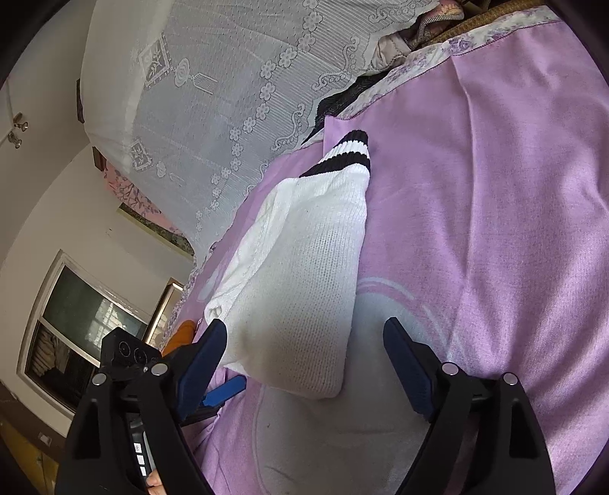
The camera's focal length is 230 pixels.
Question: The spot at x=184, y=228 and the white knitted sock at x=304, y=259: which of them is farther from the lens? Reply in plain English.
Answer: Of the spot at x=184, y=228 and the white knitted sock at x=304, y=259, the one with the larger depth is the spot at x=184, y=228.

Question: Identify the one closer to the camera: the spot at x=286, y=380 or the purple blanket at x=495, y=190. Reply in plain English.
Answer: For the spot at x=286, y=380 versus the purple blanket at x=495, y=190, closer to the camera is the purple blanket at x=495, y=190.

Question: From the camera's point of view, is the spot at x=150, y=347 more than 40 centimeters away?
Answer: no

